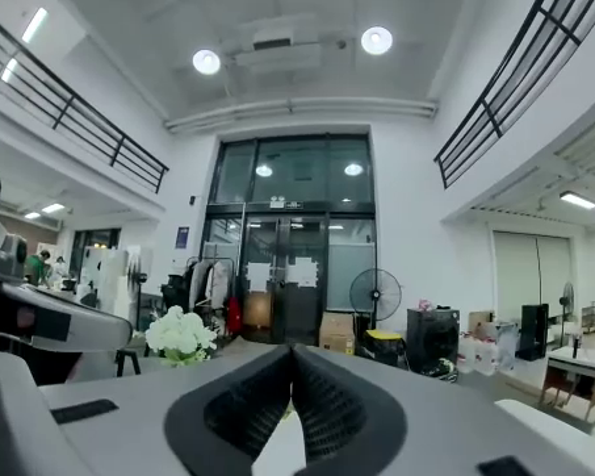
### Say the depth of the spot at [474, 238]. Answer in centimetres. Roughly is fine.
341 centimetres

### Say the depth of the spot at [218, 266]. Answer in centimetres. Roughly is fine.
363 centimetres

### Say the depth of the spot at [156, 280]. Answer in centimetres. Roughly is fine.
399 centimetres

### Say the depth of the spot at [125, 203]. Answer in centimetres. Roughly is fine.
338 centimetres

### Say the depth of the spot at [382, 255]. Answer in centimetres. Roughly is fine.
362 centimetres

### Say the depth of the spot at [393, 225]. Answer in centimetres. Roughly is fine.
373 centimetres

